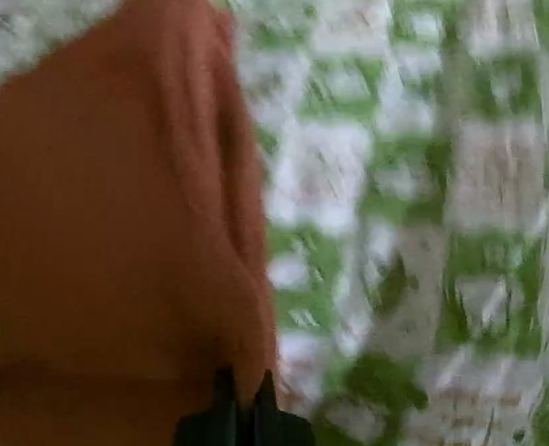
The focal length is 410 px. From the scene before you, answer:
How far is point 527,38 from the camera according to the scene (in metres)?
0.15

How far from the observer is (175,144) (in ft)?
0.49

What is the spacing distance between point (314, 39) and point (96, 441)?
8.56 inches

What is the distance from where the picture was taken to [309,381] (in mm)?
145

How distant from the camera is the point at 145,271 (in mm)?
138

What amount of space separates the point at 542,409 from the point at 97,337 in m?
0.16

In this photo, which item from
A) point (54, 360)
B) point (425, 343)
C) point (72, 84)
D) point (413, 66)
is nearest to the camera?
point (425, 343)

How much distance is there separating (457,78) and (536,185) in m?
0.07

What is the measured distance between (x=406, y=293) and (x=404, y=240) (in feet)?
0.07

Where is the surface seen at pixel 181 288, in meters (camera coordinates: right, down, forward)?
(-0.031, 0.021, 0.131)

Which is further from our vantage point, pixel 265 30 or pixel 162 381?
pixel 265 30

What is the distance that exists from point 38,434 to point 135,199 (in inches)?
4.38

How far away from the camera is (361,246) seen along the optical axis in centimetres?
16.0

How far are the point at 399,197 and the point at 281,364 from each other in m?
0.08

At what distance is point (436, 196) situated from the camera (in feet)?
0.50

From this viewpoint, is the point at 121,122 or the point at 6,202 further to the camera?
the point at 6,202

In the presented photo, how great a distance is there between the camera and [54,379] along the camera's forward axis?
148 mm

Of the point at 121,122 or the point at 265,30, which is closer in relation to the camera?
the point at 121,122

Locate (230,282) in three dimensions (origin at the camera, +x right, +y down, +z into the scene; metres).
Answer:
(-0.014, 0.019, 0.127)

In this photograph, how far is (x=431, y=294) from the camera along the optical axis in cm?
13.6

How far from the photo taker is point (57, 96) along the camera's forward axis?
0.713 feet

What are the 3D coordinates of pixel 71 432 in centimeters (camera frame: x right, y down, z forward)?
(-8.0, 8.1, 13.2)

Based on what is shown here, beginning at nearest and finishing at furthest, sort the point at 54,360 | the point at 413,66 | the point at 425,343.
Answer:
the point at 425,343, the point at 54,360, the point at 413,66
